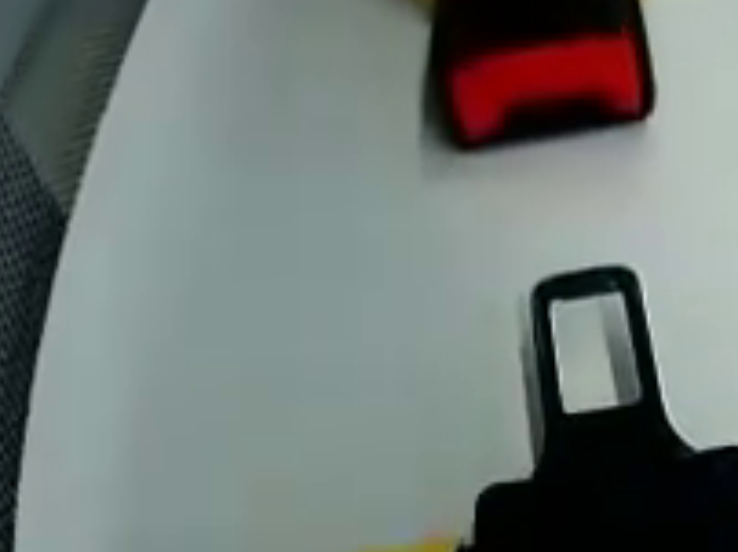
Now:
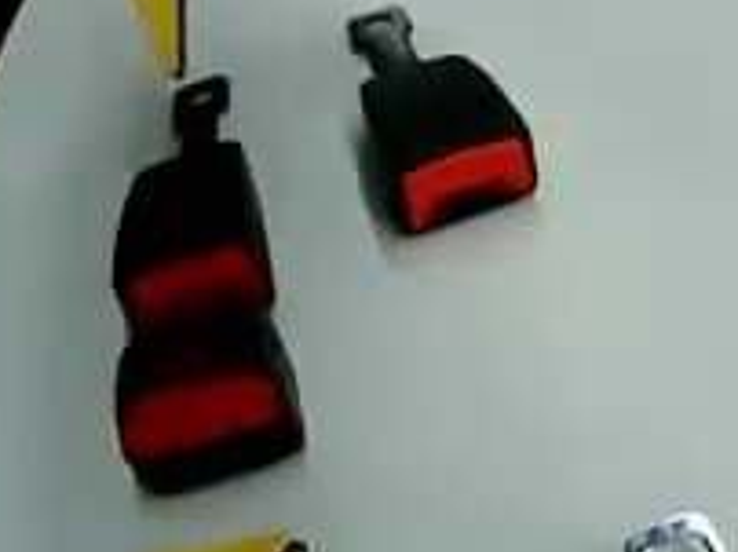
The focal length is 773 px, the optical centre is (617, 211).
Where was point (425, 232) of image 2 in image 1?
out of view
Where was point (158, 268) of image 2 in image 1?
[495, 52]
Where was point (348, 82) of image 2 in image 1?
out of view
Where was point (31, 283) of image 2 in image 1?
[280, 51]
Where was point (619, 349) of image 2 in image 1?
out of view
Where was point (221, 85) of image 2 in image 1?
out of view
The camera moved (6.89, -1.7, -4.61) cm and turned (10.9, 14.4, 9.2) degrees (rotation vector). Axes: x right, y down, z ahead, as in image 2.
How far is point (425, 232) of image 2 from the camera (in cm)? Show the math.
Match in image 1: out of view, so can't triangulate
Estimated depth ~ 25.7 cm
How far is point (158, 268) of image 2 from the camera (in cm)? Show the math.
Match in image 1: (495, 52)
Lens distortion: too large to triangulate
Estimated depth ~ 20.3 cm
